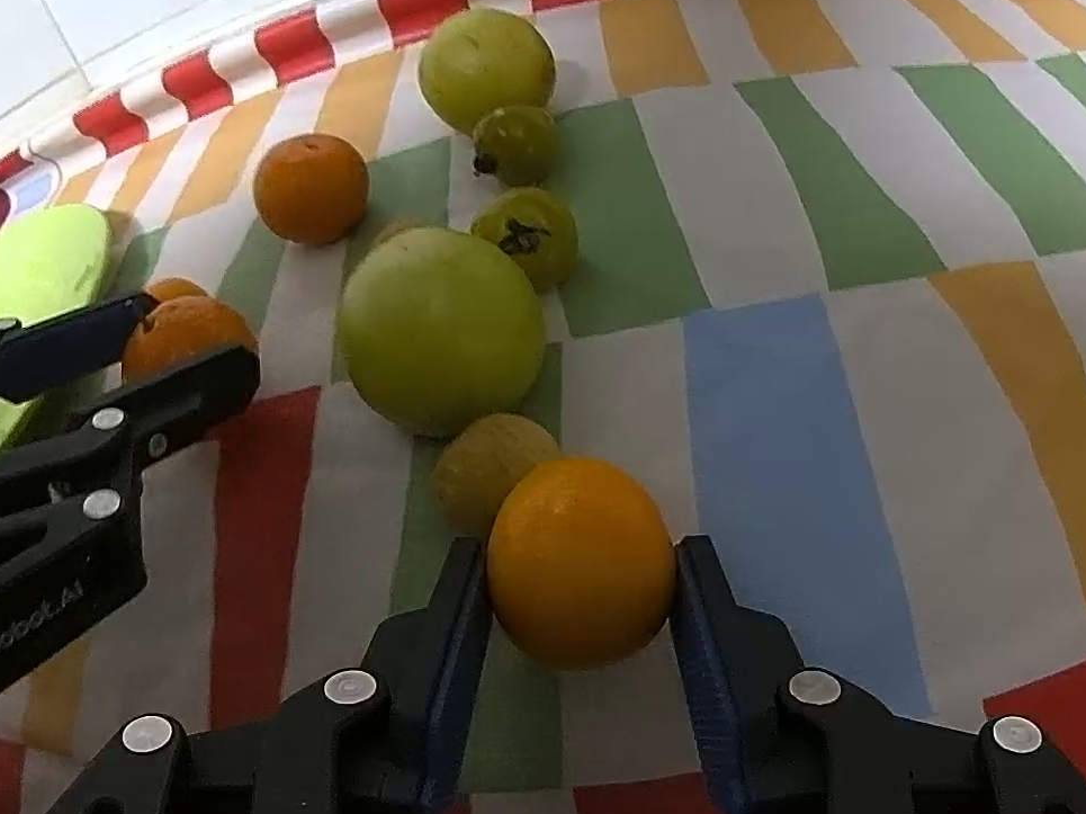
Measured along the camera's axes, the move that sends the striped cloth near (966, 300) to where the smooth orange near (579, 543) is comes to 10.5 cm to the left, 4.6 cm down and 6.0 cm back.
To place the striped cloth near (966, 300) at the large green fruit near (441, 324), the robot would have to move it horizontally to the left in the image.
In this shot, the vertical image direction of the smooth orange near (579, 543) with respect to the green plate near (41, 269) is down.
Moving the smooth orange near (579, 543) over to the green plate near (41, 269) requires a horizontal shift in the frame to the left.
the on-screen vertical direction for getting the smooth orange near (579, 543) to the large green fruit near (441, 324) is up
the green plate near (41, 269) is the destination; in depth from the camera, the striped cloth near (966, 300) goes farther
